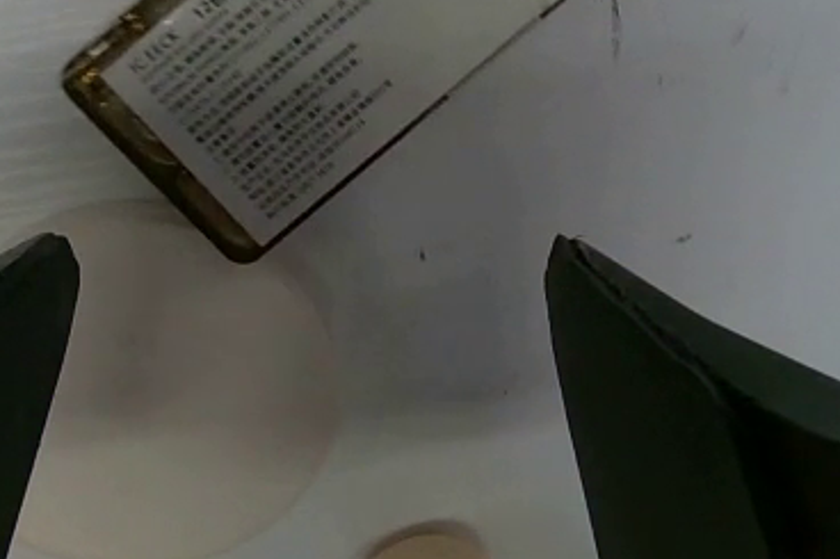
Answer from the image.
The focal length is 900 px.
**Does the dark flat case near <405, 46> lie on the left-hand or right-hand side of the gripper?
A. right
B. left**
A

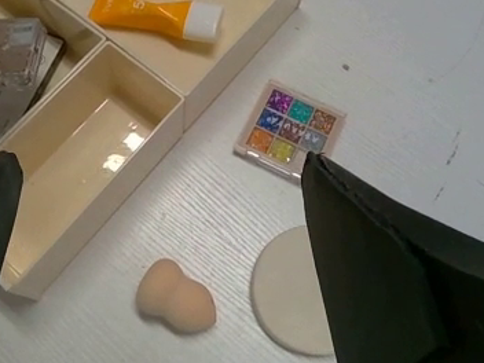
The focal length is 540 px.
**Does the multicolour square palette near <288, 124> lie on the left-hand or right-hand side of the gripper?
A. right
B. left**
A

